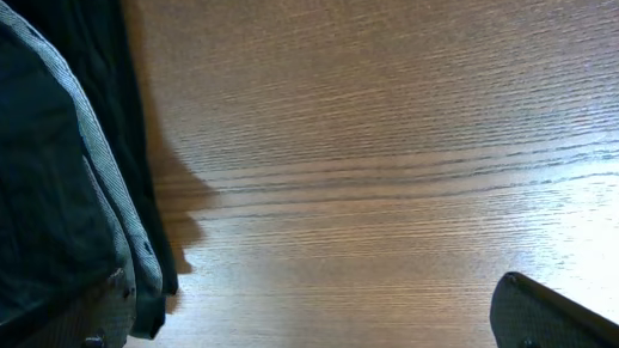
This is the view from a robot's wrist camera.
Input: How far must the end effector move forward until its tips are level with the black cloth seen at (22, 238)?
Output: 175 mm
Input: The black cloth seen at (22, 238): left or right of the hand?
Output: Left
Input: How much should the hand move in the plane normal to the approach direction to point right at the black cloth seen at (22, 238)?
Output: Left by 233 mm, then down by 122 mm
